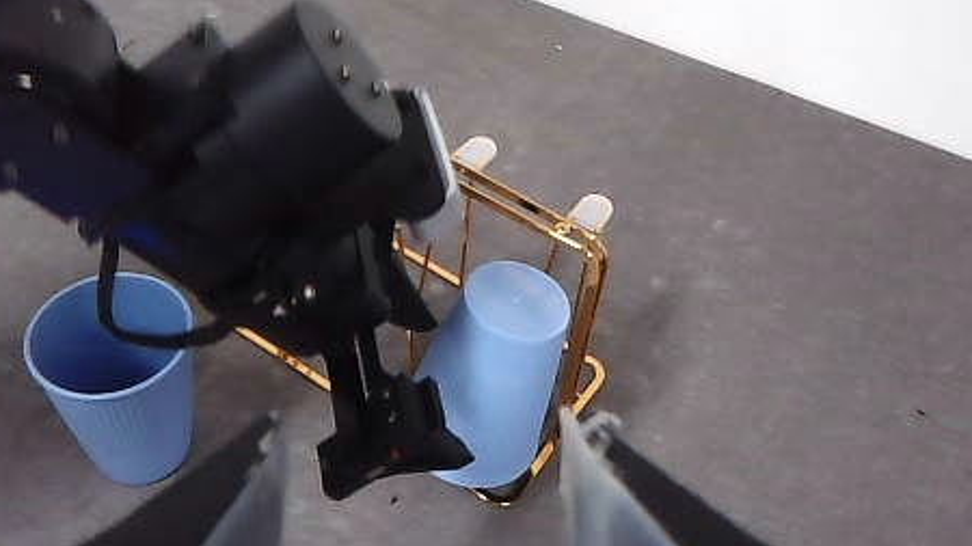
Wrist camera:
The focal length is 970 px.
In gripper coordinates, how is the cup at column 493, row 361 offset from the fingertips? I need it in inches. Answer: right: 1.1 / down: 5.9 / forward: 12.1
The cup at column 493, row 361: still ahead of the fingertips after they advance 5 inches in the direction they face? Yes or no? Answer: Yes
